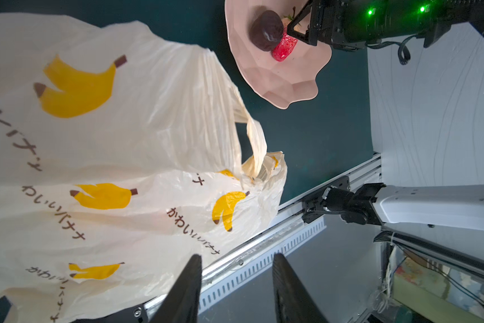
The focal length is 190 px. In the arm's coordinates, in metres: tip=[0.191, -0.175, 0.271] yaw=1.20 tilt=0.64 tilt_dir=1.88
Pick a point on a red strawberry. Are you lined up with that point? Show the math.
Red strawberry: pixel (283, 49)
Going straight down, the gripper lands at: (160, 181)
Gap right in the picture ≈ 0.228 m
Gap up in the picture ≈ 0.231 m
Picture right, in the arm's axes = (cos(yaw), sin(yaw)) = (cos(1.20), sin(1.20)) = (0.362, 0.932)
Picture up, in the arm's axes = (-sin(yaw), cos(yaw)) = (-0.932, 0.362)
Move = gap right × picture right + gap up × picture up = 0.228 × (0.362, 0.932) + 0.231 × (-0.932, 0.362) = (-0.133, 0.296) m
Target = tip + move = (0.191, -0.175) + (-0.133, 0.296) = (0.058, 0.121) m
Distance to move = √((-0.133)² + 0.296²) = 0.325 m
Lined up (within 0.02 m)? 0.325 ≥ 0.02, so no
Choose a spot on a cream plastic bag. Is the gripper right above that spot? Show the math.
Cream plastic bag: pixel (86, 261)
Going straight down, the gripper lands at: (160, 181)
Gap right in the picture ≈ -0.090 m
Gap up in the picture ≈ -0.062 m
Picture right, in the arm's axes = (cos(yaw), sin(yaw)) = (cos(1.20), sin(1.20)) = (0.362, 0.932)
Picture up, in the arm's axes = (-sin(yaw), cos(yaw)) = (-0.932, 0.362)
Move = gap right × picture right + gap up × picture up = -0.090 × (0.362, 0.932) + (-0.062) × (-0.932, 0.362) = (0.025, -0.106) m
Target = tip + move = (0.191, -0.175) + (0.025, -0.106) = (0.216, -0.281) m
Distance to move = √(0.025² + (-0.106)²) = 0.109 m
Lined up (within 0.02 m)? 0.109 ≥ 0.02, so no
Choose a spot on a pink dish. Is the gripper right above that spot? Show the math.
Pink dish: pixel (282, 82)
Going straight down, the gripper lands at: (160, 181)
Gap right in the picture ≈ 0.240 m
Gap up in the picture ≈ 0.178 m
Picture right, in the arm's axes = (cos(yaw), sin(yaw)) = (cos(1.20), sin(1.20)) = (0.362, 0.932)
Picture up, in the arm's axes = (-sin(yaw), cos(yaw)) = (-0.932, 0.362)
Move = gap right × picture right + gap up × picture up = 0.240 × (0.362, 0.932) + 0.178 × (-0.932, 0.362) = (-0.079, 0.288) m
Target = tip + move = (0.191, -0.175) + (-0.079, 0.288) = (0.112, 0.113) m
Distance to move = √((-0.079)² + 0.288²) = 0.299 m
Lined up (within 0.02 m)? 0.299 ≥ 0.02, so no
